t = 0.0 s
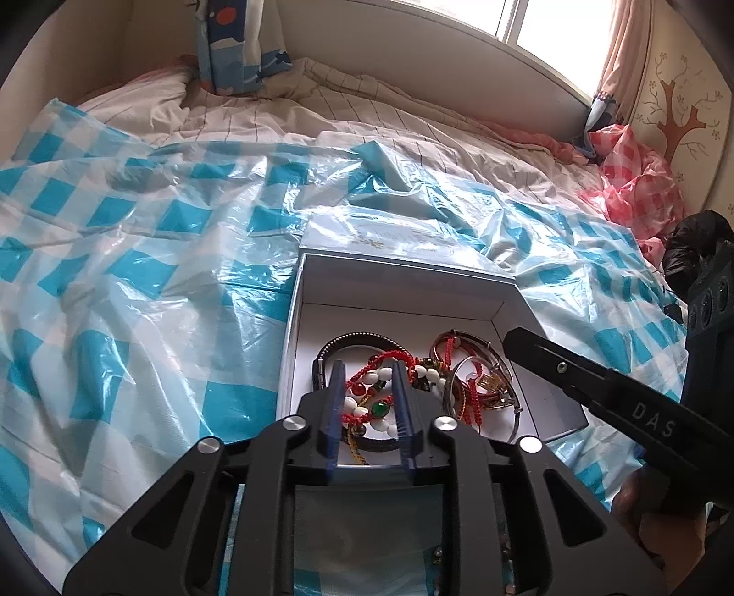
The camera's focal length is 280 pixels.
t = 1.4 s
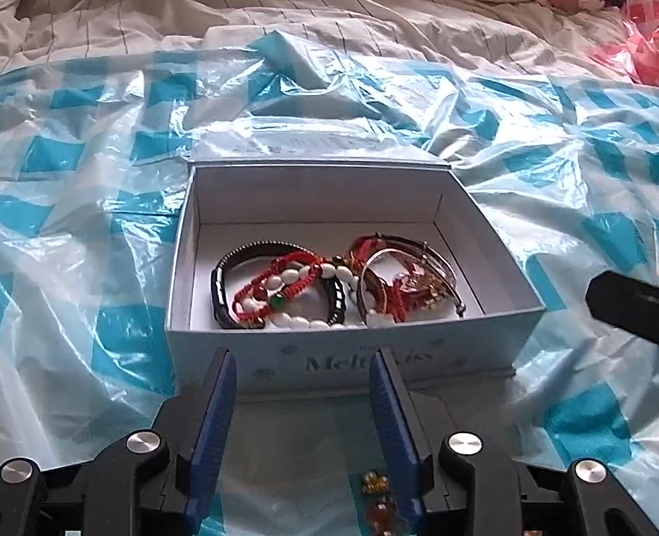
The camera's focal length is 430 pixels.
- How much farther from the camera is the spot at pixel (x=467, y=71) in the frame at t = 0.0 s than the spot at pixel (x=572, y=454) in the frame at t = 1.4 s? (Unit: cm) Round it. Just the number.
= 52
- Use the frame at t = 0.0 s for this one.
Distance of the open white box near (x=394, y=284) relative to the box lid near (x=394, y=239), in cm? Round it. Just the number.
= 12
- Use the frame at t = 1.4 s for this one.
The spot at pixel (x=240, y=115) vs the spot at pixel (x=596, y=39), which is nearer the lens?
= spot at pixel (x=240, y=115)
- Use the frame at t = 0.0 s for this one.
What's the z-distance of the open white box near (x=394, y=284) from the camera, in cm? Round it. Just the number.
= 21
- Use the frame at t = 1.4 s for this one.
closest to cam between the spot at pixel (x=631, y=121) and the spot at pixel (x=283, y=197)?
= spot at pixel (x=283, y=197)
